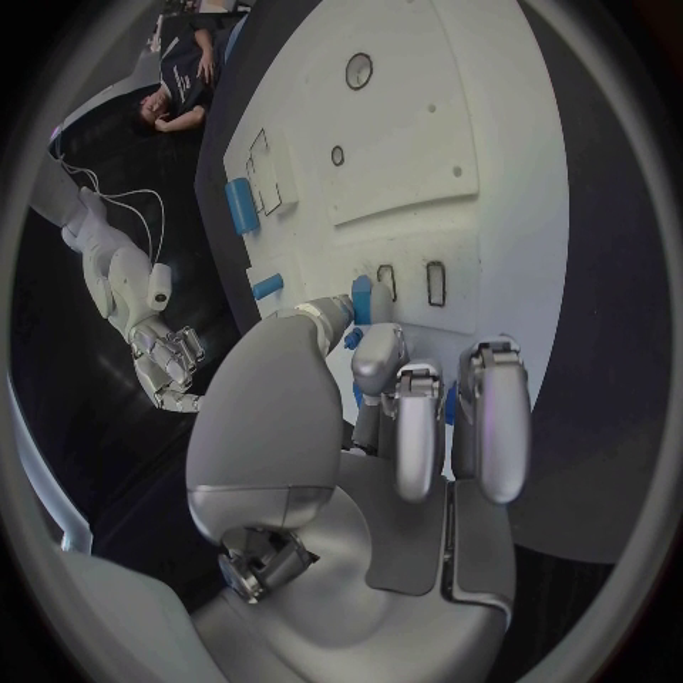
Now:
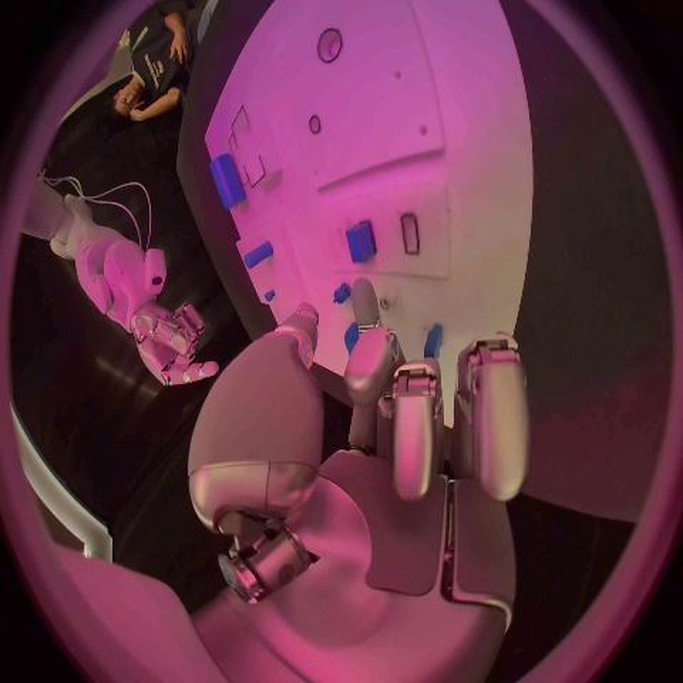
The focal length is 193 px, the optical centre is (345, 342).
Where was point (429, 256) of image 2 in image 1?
[454, 310]
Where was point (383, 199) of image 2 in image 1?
[408, 244]
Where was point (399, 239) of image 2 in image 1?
[422, 289]
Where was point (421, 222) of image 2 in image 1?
[449, 272]
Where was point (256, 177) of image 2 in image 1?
[272, 205]
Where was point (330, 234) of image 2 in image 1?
[346, 275]
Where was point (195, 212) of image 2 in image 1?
[208, 232]
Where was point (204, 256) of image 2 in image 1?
[214, 277]
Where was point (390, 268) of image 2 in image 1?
[410, 318]
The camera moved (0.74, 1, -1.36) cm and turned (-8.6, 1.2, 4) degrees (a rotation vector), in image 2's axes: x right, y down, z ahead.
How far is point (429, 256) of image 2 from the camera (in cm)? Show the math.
In image 1: (454, 310)
Lens distortion: too large to triangulate
Depth by eye ≈ 12.2 cm
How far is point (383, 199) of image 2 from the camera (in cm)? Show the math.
In image 1: (408, 244)
Lens distortion: too large to triangulate
Depth by eye ≈ 11.9 cm
